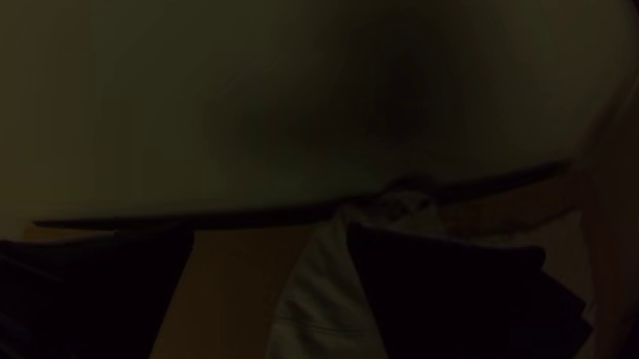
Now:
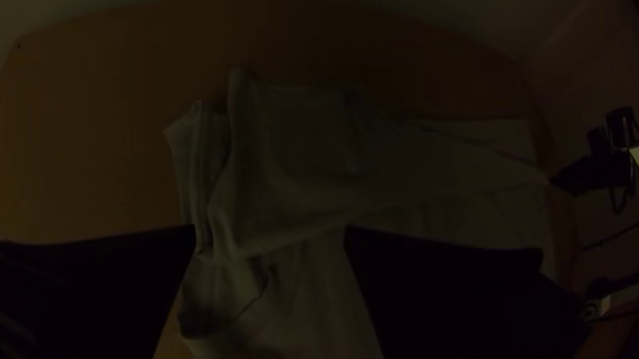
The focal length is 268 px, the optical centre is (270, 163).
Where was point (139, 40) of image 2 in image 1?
[181, 307]
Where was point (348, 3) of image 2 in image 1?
[446, 184]
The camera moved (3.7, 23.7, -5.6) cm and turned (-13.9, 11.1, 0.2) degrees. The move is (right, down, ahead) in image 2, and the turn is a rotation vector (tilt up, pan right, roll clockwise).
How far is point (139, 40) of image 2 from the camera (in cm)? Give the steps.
Match in image 1: (181, 307)
Lens distortion: too large to triangulate
Depth by eye ~ 27.8 cm
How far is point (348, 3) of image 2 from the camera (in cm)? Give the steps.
Match in image 1: (446, 184)
Lens distortion: too large to triangulate
Depth by eye ~ 40.2 cm
